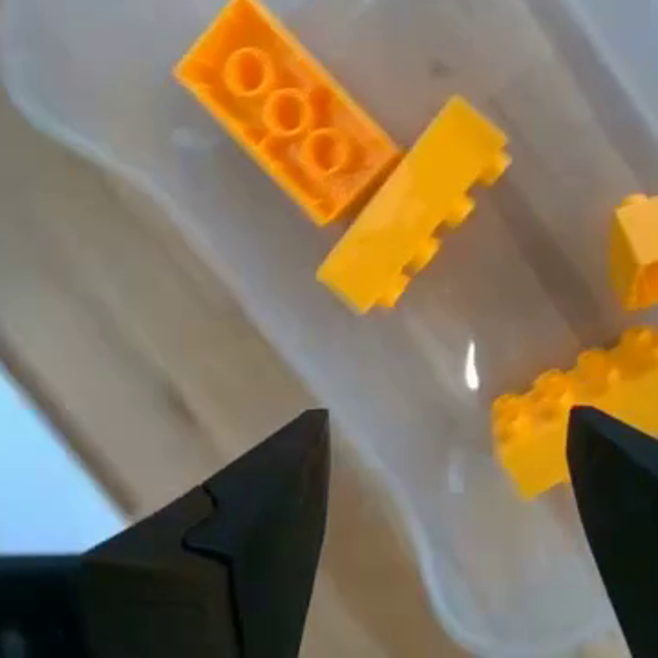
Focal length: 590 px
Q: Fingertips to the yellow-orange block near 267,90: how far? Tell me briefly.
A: Distance from the claw tips to the yellow-orange block near 267,90 is estimated at 12.0 centimeters.
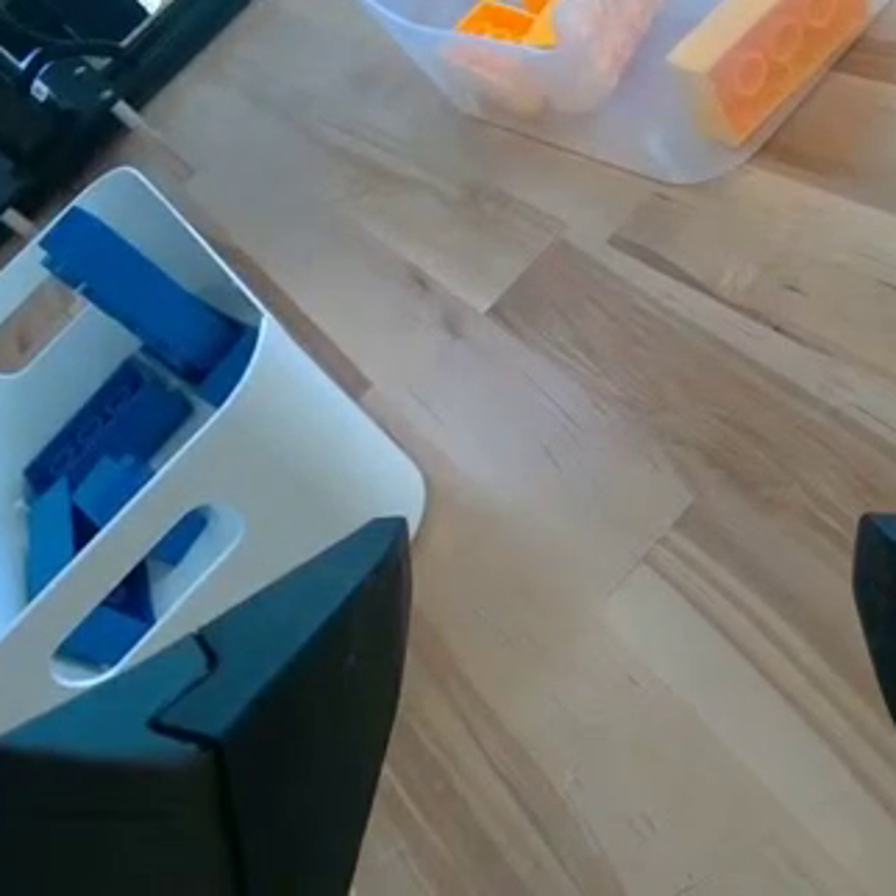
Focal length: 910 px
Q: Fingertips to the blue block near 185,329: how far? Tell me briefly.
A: Distance from the claw tips to the blue block near 185,329 is estimated at 27.4 centimeters.
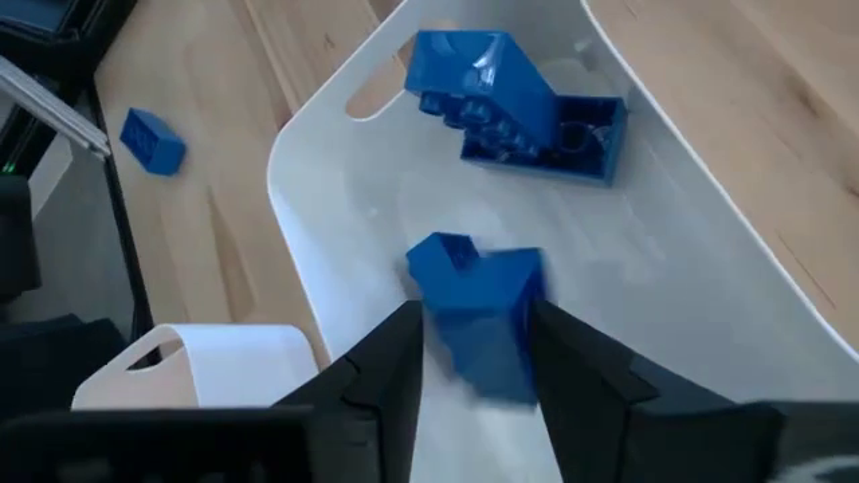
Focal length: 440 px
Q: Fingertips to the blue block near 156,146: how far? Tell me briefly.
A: Distance from the claw tips to the blue block near 156,146 is estimated at 35.1 centimeters.
